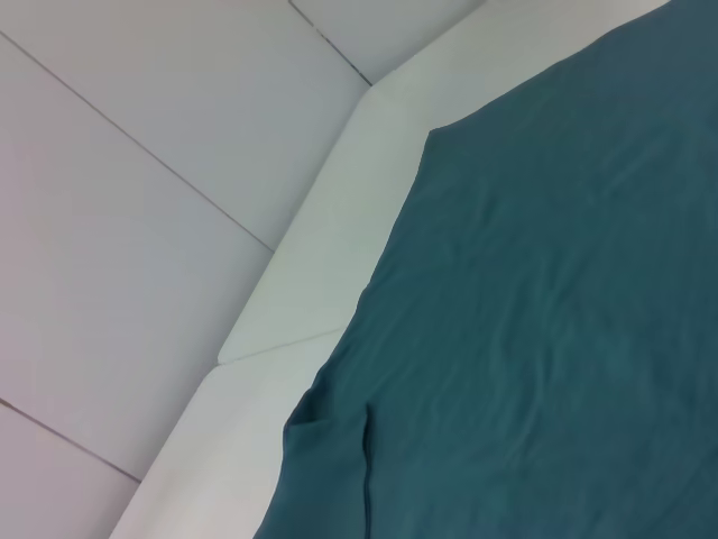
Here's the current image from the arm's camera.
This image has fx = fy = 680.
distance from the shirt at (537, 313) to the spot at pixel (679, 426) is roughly 147mm
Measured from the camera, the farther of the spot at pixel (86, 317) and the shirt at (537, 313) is the spot at pixel (86, 317).
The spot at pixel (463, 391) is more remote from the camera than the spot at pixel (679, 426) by 145mm.
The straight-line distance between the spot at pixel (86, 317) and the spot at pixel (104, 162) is 215mm.
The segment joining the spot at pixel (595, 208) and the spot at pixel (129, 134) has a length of 704mm.
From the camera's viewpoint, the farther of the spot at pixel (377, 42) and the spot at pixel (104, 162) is the spot at pixel (377, 42).
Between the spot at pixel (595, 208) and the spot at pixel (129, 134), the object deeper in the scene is the spot at pixel (129, 134).
